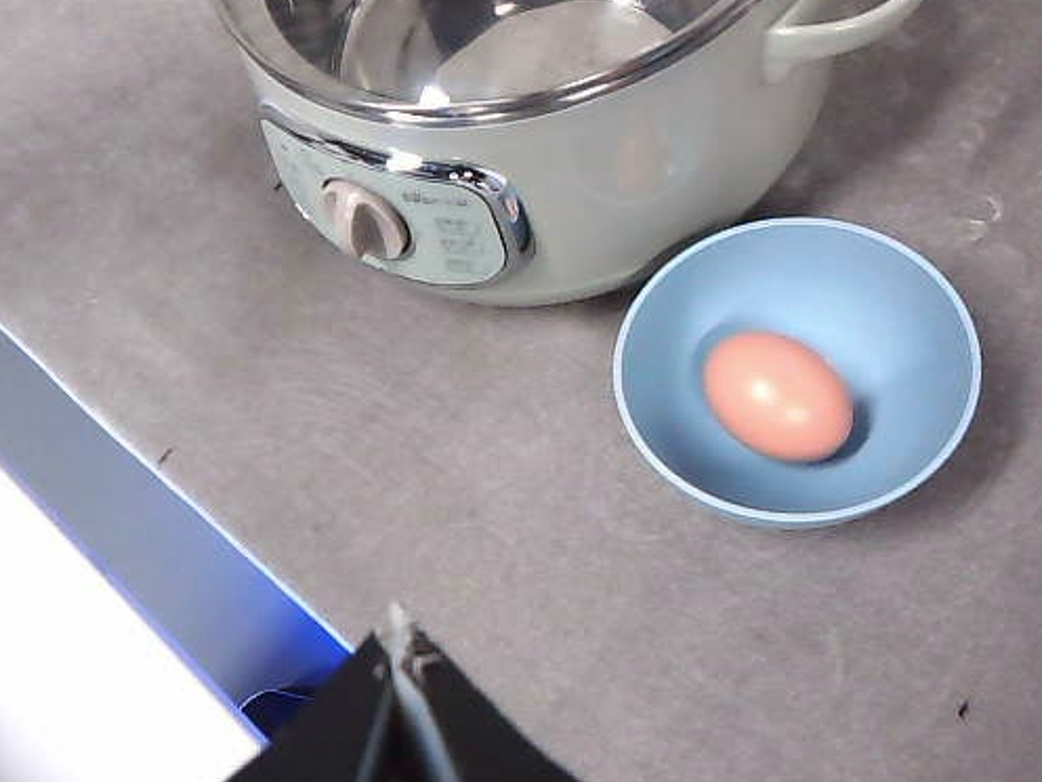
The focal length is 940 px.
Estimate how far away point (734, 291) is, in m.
0.381
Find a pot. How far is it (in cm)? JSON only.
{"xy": [501, 135], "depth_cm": 31.6}
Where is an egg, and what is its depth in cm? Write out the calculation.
Position in the image: (776, 398)
Edge pixels: (722, 341), (833, 452)
Apparent size = √((833 - 722)² + (452 - 341)²) = 157 px
Actual size ≈ 5.9 cm
Distance from the camera = focal length × actual size / apparent size = 940 × 5.9 / 157 = 35.3 cm
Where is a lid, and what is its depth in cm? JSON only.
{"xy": [440, 47], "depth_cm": 46.1}
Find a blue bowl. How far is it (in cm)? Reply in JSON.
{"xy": [832, 284], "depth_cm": 36.8}
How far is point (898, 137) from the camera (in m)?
0.423
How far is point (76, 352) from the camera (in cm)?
49.9
